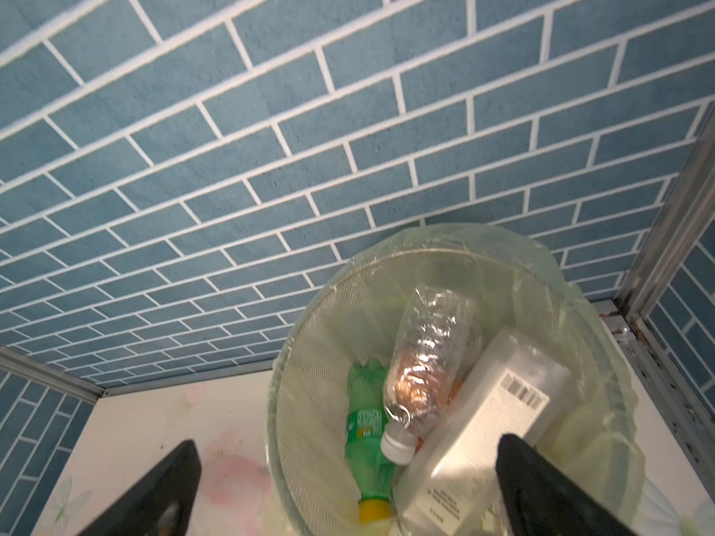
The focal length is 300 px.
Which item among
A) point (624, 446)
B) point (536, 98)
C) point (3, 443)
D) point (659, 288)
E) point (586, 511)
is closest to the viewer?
point (586, 511)

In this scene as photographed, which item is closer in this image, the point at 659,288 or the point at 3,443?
the point at 659,288

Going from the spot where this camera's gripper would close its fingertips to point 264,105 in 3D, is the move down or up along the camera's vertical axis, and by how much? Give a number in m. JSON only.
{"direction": "up", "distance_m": 0.203}

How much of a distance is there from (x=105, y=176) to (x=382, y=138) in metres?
0.320

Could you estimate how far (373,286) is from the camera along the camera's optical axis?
0.341 meters

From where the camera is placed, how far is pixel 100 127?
0.304m

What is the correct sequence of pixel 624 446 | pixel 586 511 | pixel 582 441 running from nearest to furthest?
1. pixel 586 511
2. pixel 624 446
3. pixel 582 441

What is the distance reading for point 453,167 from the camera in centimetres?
35.3

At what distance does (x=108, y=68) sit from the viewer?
10.56 inches

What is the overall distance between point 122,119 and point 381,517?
1.410ft

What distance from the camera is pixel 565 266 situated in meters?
0.478

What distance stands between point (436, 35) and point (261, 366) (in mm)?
614

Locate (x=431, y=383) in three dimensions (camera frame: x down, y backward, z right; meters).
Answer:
(0.105, -0.292, 0.071)

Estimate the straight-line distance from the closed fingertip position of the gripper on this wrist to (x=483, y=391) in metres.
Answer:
0.179

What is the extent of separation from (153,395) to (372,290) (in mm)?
655

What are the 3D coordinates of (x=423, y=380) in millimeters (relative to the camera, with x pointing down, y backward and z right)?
(103, -293, 64)

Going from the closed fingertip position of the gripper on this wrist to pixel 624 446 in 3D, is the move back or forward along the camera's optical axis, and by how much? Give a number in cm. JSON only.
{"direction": "forward", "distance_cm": 8.3}

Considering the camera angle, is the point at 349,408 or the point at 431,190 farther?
the point at 431,190

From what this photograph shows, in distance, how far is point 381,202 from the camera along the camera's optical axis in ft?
1.258

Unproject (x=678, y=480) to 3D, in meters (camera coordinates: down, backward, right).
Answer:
(0.238, -0.365, 0.383)

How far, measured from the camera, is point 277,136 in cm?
32.0

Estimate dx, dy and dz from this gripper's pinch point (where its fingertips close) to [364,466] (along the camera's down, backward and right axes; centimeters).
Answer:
(13.1, -20.0, 1.1)

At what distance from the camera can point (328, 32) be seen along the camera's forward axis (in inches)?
10.24

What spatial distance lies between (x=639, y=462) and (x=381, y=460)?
0.198 meters

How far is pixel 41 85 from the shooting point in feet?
0.903

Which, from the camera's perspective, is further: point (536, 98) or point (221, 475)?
point (221, 475)

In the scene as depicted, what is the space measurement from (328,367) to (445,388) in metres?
0.127
